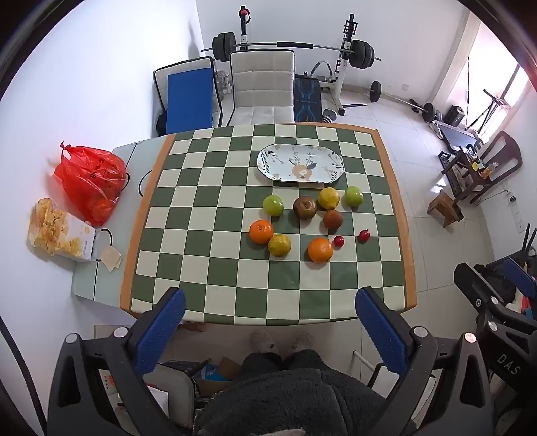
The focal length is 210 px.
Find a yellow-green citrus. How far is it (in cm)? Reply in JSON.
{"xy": [279, 245], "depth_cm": 49.4}
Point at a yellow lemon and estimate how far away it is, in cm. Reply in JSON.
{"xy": [328, 198], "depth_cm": 54.0}
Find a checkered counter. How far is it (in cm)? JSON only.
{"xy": [208, 268], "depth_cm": 52.3}
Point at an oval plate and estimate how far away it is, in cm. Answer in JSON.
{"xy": [269, 158], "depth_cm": 65.1}
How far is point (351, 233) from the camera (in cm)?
55.6
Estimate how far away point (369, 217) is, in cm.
57.5
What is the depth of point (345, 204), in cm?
59.2
